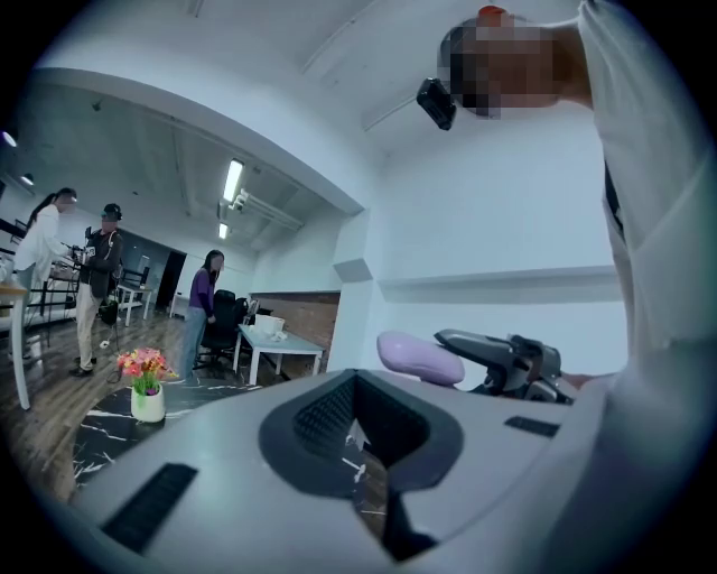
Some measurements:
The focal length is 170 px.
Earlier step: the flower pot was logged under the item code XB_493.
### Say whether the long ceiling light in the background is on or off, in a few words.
It is on.

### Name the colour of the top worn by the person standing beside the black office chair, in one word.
Purple

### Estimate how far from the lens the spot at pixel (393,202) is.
~145 cm.

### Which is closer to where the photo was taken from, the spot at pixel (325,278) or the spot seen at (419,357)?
The spot seen at (419,357).

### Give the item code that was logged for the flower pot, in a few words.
XB_493

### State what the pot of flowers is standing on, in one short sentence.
The pot of flowers is on a black table with white marbling.

